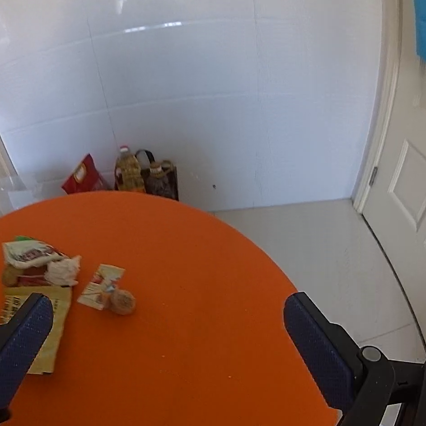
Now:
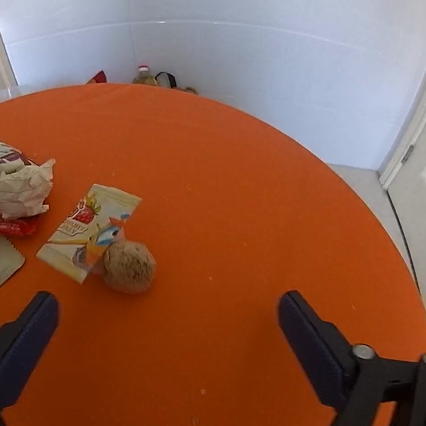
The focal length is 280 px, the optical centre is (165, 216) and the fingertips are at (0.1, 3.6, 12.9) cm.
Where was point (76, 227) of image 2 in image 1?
[94, 286]
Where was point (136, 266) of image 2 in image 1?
[125, 299]
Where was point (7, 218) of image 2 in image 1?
[55, 286]
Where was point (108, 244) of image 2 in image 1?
[111, 292]
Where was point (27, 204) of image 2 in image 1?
[66, 280]
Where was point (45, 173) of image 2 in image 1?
[75, 264]
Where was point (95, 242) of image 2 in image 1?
[105, 292]
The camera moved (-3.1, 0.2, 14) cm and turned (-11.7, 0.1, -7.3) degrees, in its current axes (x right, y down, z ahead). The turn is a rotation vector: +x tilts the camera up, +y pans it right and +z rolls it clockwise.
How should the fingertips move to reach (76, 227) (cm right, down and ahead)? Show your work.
Match in image 1: (94, 286)
Lens distortion: too large to triangulate
Depth by eye ≈ 11.9 cm
Right of the camera = (x - centre x) × depth / focal length = (76 - 165) × 11.9 / 280 = -3.8 cm
Down from the camera = (y - centre y) × depth / focal length = (227 - 216) × 11.9 / 280 = 0.5 cm
From the fingertips = (right, down, depth) - fingertips = (-3.8, 0.5, 11.9) - (0.1, 3.6, 12.9) = (-3.9, -3.1, -1.0) cm
Between the fingers? no
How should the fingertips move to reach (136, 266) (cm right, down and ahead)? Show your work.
Match in image 1: (125, 299)
Lens distortion: too large to triangulate
Depth by eye ≈ 10.6 cm
Right of the camera = (x - centre x) × depth / focal length = (136 - 165) × 10.6 / 280 = -1.1 cm
Down from the camera = (y - centre y) × depth / focal length = (266 - 216) × 10.6 / 280 = 1.9 cm
From the fingertips = (right, down, depth) - fingertips = (-1.1, 1.9, 10.6) - (0.1, 3.6, 12.9) = (-1.2, -1.7, -2.3) cm
Between the fingers? no
